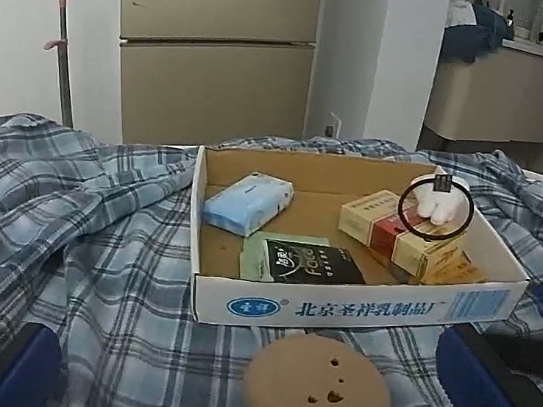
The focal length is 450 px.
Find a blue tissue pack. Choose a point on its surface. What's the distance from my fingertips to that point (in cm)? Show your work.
Where the fingertips would meet: at (249, 312), depth ≈ 13.1 cm
Blue tissue pack: at (243, 207), depth ≈ 35.4 cm
Forward = object depth - fingertip depth = 35.4 - 13.1 = 22.3 cm
Right of the fingertips ≈ -0.5 cm
Down from the fingertips ≈ -2.4 cm
Straight-line distance = sqrt(forward^2 + right^2 + down^2) = sqrt(22.3^2 + (-0.5)^2 + (-2.4)^2) = 22.4 cm
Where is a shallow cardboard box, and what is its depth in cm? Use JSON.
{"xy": [325, 181], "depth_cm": 43.3}
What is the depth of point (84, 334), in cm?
23.4
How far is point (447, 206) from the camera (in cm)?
31.3
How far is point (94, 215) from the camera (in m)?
0.33
